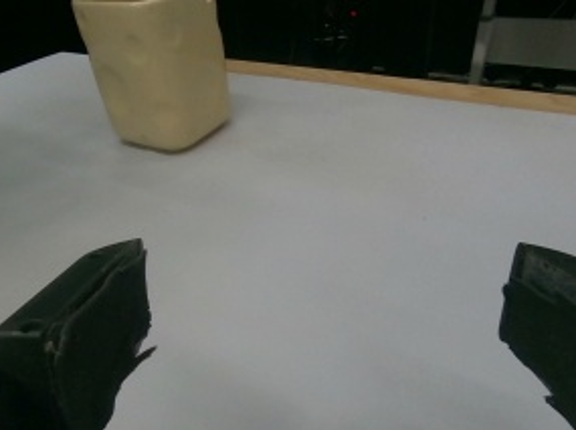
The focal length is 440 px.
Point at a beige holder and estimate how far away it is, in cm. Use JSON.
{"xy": [150, 37], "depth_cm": 29.3}
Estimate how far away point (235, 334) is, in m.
0.20
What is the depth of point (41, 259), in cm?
26.1
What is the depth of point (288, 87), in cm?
45.1
